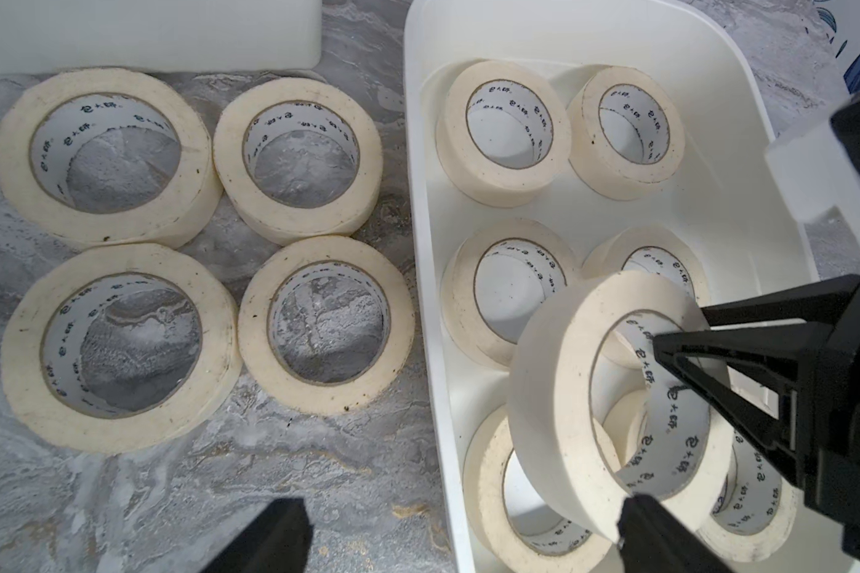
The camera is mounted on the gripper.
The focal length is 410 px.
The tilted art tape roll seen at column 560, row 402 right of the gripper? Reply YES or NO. YES
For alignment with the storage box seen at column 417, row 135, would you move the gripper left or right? Left.
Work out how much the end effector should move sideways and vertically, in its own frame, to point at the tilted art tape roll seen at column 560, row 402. The gripper should go 5 centimeters right and 5 centimeters down.
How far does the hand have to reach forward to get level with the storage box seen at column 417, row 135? The storage box seen at column 417, row 135 is 22 centimeters ahead.
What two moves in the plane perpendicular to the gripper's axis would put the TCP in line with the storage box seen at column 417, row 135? The sideways and vertical offset from the gripper's axis to the storage box seen at column 417, row 135 is 3 centimeters left and 5 centimeters up.
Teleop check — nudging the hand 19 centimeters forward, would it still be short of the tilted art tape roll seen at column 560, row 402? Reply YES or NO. NO
